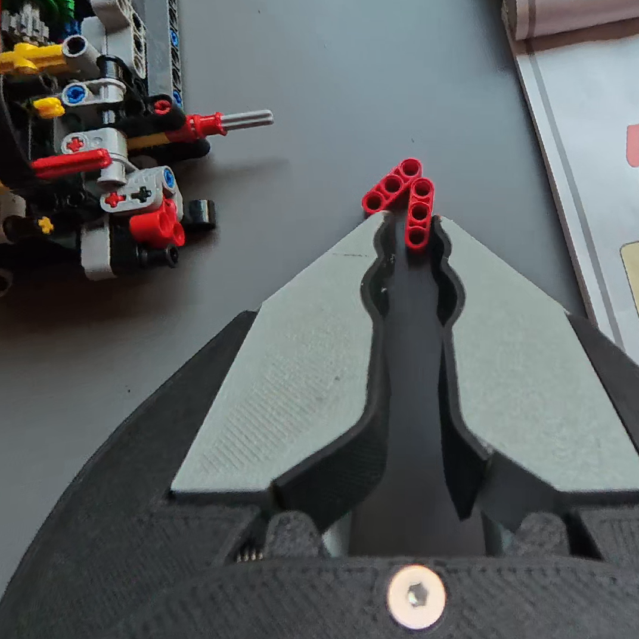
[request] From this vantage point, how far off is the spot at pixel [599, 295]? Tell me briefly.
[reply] 5.1 inches or so.
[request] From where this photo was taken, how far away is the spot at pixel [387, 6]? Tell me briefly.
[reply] Roughly 6.3 inches.
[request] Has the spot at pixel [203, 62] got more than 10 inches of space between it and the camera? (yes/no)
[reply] No
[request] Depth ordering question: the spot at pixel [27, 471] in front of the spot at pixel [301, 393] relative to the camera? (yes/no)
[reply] No
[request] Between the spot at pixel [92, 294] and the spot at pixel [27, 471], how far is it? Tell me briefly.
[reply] ~2.1 inches
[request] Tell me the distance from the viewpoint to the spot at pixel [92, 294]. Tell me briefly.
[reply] 6.6 inches or so.
